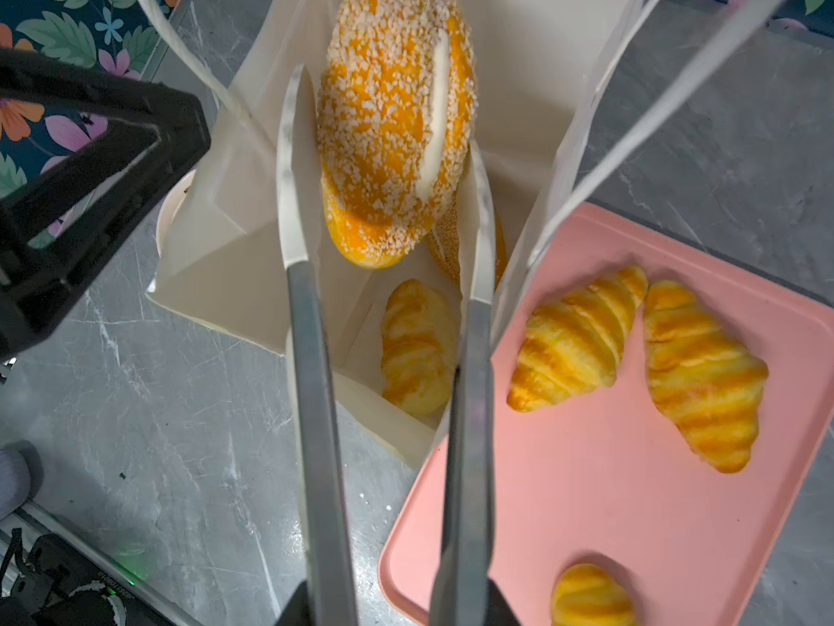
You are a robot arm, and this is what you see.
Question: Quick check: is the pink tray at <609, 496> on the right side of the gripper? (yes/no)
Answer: Yes

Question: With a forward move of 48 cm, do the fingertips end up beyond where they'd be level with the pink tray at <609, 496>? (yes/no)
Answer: Yes

